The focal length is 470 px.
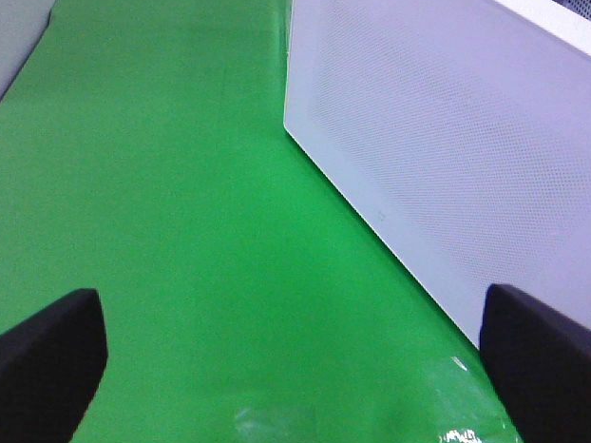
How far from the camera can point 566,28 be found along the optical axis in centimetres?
23.8

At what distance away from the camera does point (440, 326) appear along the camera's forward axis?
1.305 feet

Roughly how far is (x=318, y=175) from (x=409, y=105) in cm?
17.5

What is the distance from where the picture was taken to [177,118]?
0.557 meters

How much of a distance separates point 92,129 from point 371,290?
36.3 cm

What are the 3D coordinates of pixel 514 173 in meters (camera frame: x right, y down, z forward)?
(0.134, -0.029, 0.287)

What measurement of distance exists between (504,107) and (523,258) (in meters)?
0.099

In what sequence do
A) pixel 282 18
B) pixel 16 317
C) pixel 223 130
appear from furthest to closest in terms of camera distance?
pixel 282 18 > pixel 223 130 > pixel 16 317

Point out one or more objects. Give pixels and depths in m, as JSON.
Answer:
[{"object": "microwave door", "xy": [449, 144], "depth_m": 0.325}]

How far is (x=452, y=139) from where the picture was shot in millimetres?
321

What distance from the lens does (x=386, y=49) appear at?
345mm

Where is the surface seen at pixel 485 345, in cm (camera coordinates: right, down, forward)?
(4.9, 3.2, 12.4)

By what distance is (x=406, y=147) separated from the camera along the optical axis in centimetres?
36.6

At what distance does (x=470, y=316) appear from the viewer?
375 mm

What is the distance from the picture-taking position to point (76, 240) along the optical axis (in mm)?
438

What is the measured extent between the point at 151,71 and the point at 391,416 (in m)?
0.505

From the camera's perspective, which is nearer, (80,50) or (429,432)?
(429,432)

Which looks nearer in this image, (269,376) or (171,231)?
(269,376)
